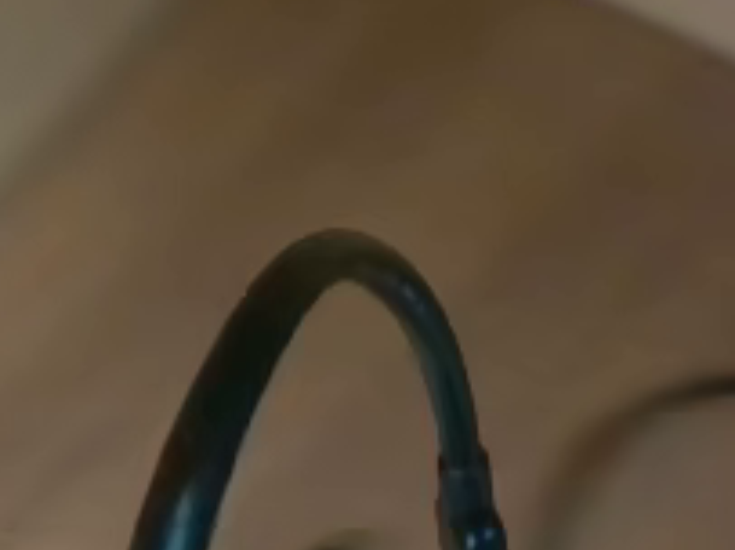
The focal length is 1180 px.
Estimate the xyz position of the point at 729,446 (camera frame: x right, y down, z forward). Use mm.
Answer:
(123, 61, 443)

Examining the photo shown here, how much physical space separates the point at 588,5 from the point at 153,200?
0.203m

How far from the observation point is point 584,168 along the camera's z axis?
19.80 inches

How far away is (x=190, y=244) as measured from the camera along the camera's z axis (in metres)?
0.512

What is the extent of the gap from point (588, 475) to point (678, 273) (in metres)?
0.088

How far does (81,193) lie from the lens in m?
0.533

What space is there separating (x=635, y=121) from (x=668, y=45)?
39mm

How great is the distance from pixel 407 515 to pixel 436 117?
0.578ft

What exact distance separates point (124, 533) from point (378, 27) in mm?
254

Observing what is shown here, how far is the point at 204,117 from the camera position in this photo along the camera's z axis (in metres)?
0.543

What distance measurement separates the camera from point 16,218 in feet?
1.744

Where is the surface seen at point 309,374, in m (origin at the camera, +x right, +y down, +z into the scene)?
(-0.025, 0.040, 0.476)

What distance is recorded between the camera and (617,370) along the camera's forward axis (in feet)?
1.511

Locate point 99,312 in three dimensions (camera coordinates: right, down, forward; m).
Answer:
(-0.117, 0.016, 0.502)

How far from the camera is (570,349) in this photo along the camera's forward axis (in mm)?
468

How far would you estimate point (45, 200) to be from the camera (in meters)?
0.534

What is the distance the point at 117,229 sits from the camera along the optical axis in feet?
1.709
